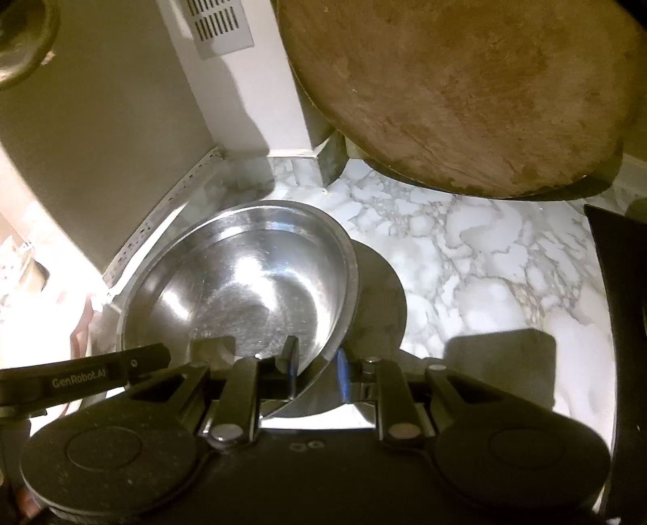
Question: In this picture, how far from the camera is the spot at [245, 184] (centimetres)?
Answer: 41.5 cm.

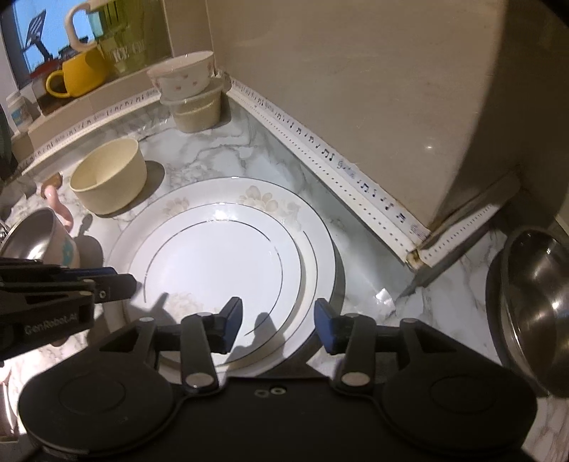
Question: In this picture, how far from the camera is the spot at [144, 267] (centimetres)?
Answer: 23.1 cm.

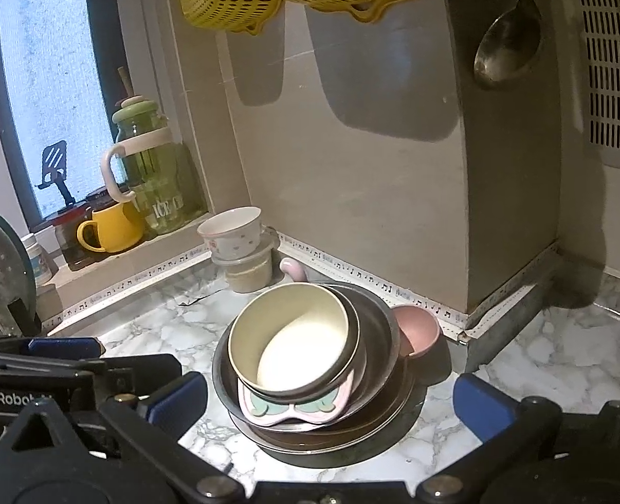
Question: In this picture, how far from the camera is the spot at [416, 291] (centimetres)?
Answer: 42.6 cm.

